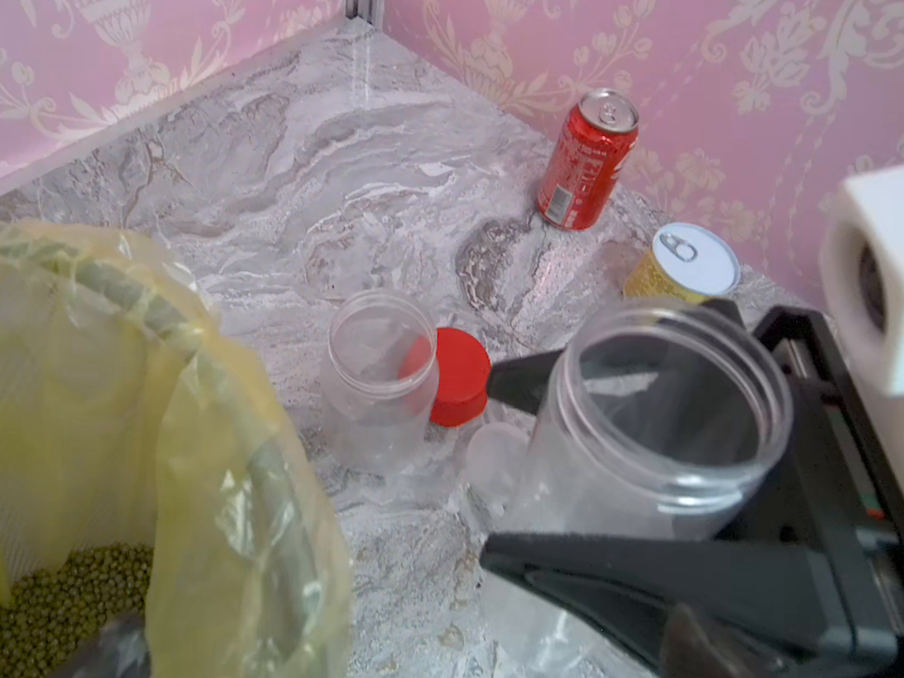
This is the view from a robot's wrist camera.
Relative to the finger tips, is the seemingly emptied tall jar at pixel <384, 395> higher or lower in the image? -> higher
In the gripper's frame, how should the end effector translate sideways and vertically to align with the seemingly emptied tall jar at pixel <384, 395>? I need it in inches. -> left: 0.5 inches; down: 3.3 inches
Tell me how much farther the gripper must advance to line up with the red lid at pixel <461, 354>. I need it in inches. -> 12.3 inches
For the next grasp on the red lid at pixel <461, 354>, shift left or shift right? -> right
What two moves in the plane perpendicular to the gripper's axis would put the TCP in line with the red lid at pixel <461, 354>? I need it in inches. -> right: 1.6 inches; down: 5.1 inches
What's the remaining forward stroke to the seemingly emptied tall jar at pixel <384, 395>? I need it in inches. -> 7.6 inches
